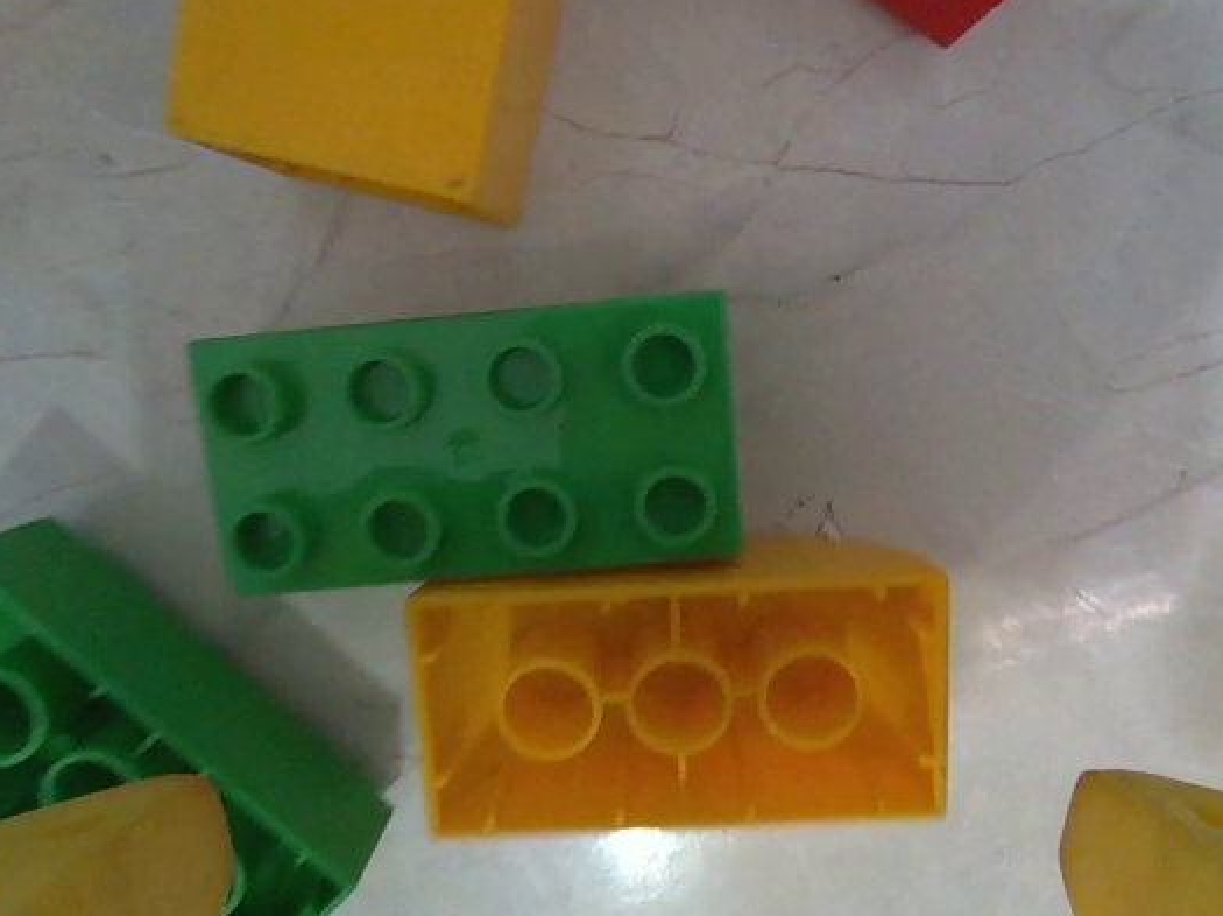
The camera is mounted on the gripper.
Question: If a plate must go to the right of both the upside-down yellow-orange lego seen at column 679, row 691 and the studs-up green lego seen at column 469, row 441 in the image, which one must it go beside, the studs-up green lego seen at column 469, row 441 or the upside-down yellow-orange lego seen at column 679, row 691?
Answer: the upside-down yellow-orange lego

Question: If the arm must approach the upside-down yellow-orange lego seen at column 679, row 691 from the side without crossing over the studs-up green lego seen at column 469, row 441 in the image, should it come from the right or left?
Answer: right

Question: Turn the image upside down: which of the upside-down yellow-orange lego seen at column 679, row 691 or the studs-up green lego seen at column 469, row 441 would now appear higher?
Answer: the upside-down yellow-orange lego

